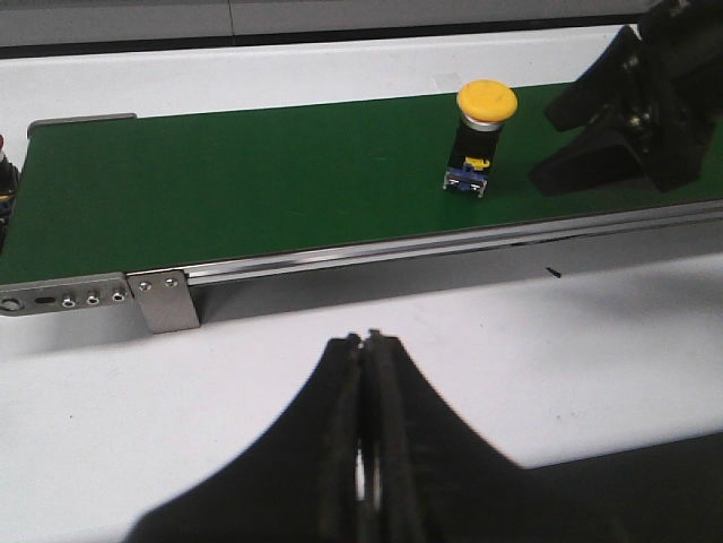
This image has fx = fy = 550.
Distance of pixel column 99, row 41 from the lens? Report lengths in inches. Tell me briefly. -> Looks like 23.5in.
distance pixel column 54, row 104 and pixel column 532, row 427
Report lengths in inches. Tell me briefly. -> Approximately 20.3in.
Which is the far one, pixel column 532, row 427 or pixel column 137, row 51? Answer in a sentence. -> Pixel column 137, row 51 is more distant.
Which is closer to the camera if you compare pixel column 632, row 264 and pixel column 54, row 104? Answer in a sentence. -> Pixel column 632, row 264 sits closer.
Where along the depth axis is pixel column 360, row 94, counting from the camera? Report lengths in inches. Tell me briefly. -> Roughly 22.8in from the viewpoint.
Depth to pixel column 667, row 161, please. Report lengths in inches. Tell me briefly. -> Estimated at 10.6in.
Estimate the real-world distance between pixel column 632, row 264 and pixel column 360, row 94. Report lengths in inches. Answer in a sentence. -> That's roughly 12.1in.
